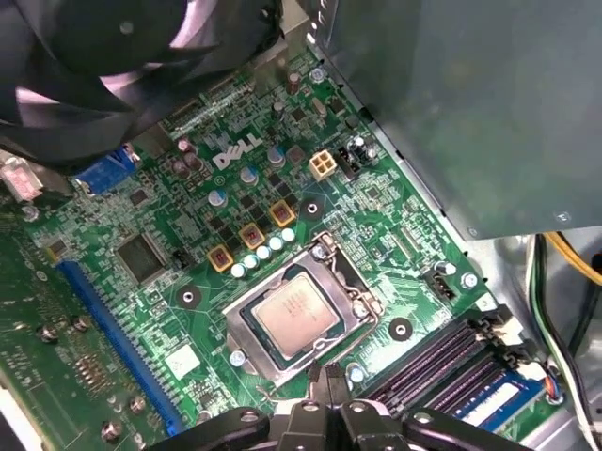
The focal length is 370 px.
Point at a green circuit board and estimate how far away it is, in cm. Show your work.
Position in the image: (386, 229)
Edge pixels: (135, 344), (397, 163)
Size in the image = sqrt((397 - 135)^2 + (344 - 163)^2) = 318 px
Real size ≈ 16.0 cm
Depth = focal length * real size / size in the image = 370 * 16.0 / 318 = 18.6 cm
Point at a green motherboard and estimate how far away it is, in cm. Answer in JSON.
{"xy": [201, 216], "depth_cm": 18.7}
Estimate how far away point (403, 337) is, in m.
0.187
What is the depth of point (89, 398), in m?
0.131
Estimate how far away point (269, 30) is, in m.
0.133
